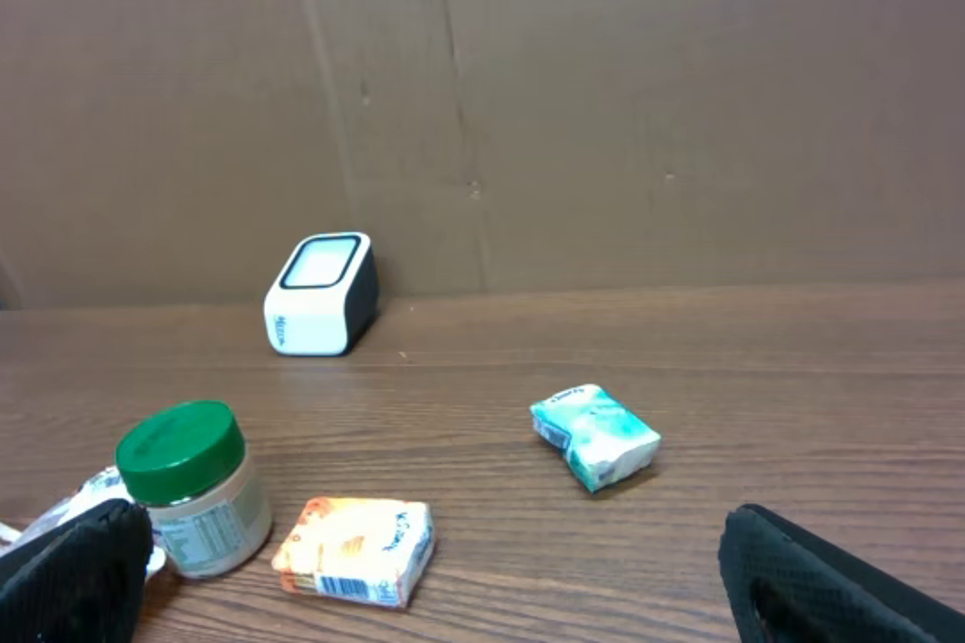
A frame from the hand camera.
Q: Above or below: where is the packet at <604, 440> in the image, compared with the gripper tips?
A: above
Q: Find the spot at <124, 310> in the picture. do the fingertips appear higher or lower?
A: lower
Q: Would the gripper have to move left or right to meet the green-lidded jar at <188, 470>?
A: left
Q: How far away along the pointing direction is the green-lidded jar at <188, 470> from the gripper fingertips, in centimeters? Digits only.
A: 17.2
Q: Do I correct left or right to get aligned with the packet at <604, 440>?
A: right
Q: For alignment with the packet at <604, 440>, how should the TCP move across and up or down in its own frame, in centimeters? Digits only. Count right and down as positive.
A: 9.3, 13.8
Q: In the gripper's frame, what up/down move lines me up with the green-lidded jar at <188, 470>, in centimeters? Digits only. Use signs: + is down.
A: 12.9
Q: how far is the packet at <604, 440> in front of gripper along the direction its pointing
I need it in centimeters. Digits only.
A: 21.3
